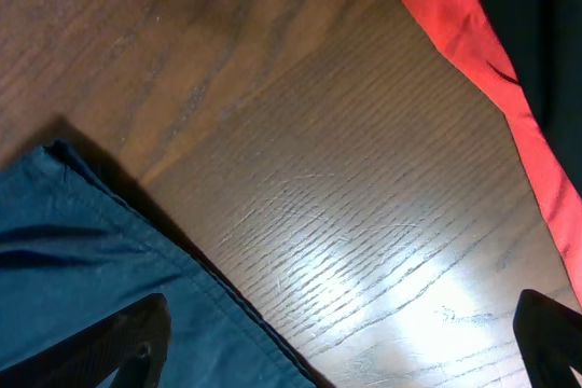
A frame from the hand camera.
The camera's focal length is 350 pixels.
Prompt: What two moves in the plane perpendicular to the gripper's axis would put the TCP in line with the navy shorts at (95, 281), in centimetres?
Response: Shift 16.4 centimetres left and 7.9 centimetres down.

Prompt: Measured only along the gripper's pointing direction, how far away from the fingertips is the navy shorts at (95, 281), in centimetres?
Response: Roughly 11.2 centimetres.

